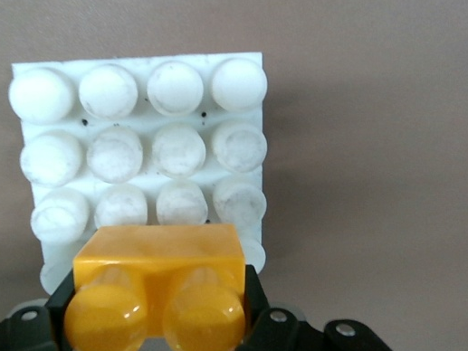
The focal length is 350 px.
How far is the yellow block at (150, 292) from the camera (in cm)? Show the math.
True size ≈ 5.8 cm
Endpoints: (76, 293), (242, 291)
Size in pixels = √((242 - 76)² + (293 - 291)²) = 166 px
Depth = focal length × true size / size in pixels = 350 × 5.8 / 166 = 12.2 cm
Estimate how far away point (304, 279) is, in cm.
22.8
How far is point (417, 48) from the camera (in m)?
0.199
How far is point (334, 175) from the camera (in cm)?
21.2
